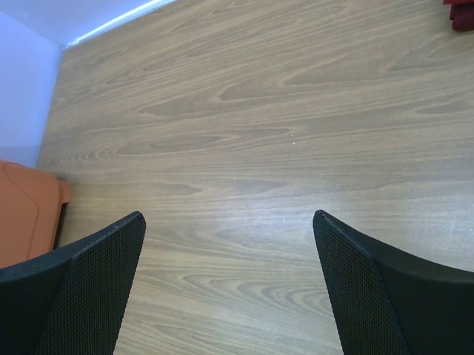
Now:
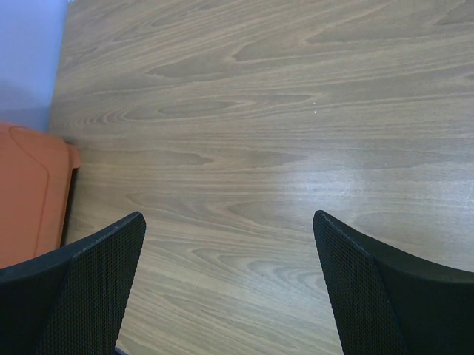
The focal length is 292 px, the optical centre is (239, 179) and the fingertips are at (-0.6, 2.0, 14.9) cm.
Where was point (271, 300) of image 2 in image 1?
[261, 320]
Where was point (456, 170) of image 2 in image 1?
[416, 189]
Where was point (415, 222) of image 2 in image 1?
[386, 237]
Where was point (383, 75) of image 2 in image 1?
[349, 111]
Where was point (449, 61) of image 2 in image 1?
[401, 99]
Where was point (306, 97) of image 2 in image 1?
[285, 131]
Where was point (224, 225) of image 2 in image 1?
[213, 250]
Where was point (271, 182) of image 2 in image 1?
[257, 207]
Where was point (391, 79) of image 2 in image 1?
[356, 114]
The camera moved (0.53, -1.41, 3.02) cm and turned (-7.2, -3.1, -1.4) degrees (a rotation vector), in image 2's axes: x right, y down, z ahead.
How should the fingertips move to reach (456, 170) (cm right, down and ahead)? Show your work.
Same point in image 1: (416, 189)
Lens distortion: small
With the camera's turn undone = (416, 189) rotated by (7.2, 3.1, 1.4) degrees = (439, 157)
Disparity in x = 439 - 456 = -17 px
Pixels from centre = 439 - 239 = 200 px
Depth = (focal length * move right - pixels from centre * move ahead) / disparity = (292 * 0.53 - 200 * 3.02) / (-17) = (154.76 - 604) / (-17) = -449.24 / (-17) = 26.4 cm
Right of the camera: about 20.0 cm
Down from the camera: about -0.8 cm
From the fingertips = (right, down, depth) - fingertips = (20.0, -0.8, 26.4) - (-0.6, 2.0, 14.9) = (20.6, -2.8, 11.5) cm
Between the fingers? no
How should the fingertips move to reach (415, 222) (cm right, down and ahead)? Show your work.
Same point in image 1: (386, 237)
Lens distortion: small
With the camera's turn undone = (386, 237) rotated by (7.2, 3.1, 1.4) degrees = (402, 204)
Disparity in y = 204 - 222 = -18 px
Pixels from centre = 204 - 179 = 25 px
Depth = (focal length * move down - pixels from centre * move ahead) / disparity = (292 * (-1.41) - 25 * 3.02) / (-18) = (-411.72 - 75.5) / (-18) = -487.22 / (-18) = 27.1 cm
Right of the camera: about 16.6 cm
Down from the camera: about 4.1 cm
From the fingertips = (right, down, depth) - fingertips = (16.6, 4.1, 27.1) - (-0.6, 2.0, 14.9) = (17.2, 2.1, 12.2) cm
Between the fingers? no
